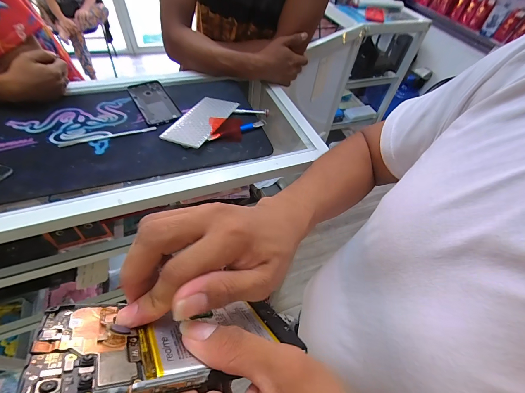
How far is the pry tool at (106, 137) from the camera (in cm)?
47.8
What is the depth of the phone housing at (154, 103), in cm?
56.6
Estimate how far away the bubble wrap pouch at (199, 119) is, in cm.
52.5
